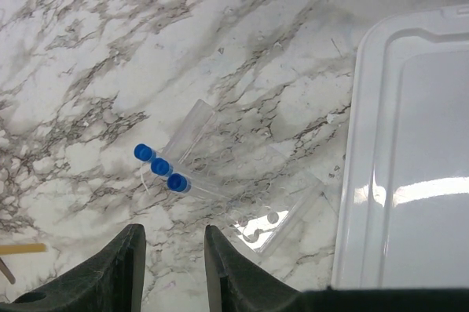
(1) Is the lid near (437, 68) positioned less than 20 centimeters from the arm's fingertips? Yes or no?
Solution: No
